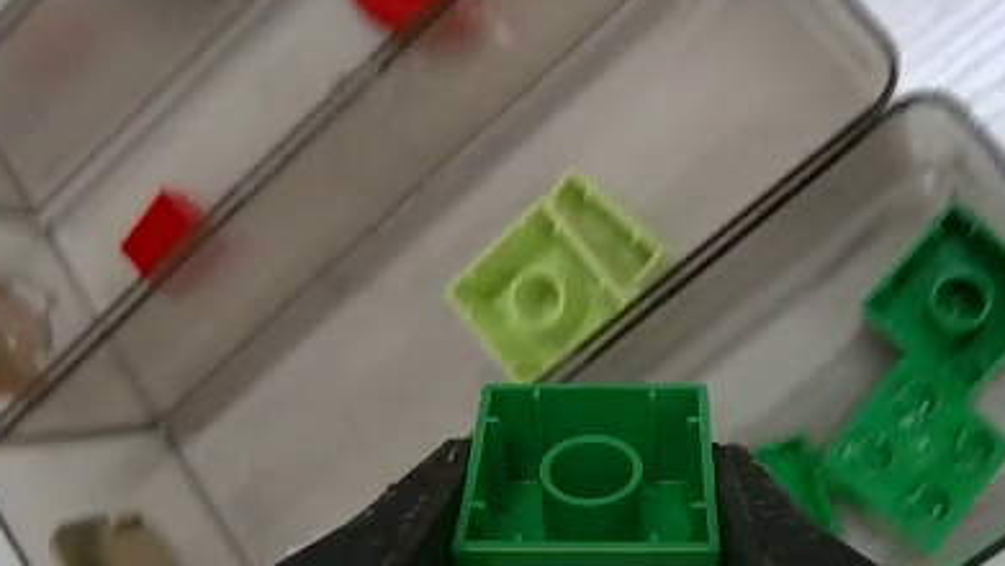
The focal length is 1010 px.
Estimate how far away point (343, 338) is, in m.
0.289
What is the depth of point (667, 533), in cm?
12.8
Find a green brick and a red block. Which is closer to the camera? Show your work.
Green brick: pixel (587, 544), depth ~ 11.5 cm
Red block: pixel (165, 212), depth ~ 29.3 cm
Comparison: 11.5 < 29.3
Answer: green brick
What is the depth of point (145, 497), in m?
0.284
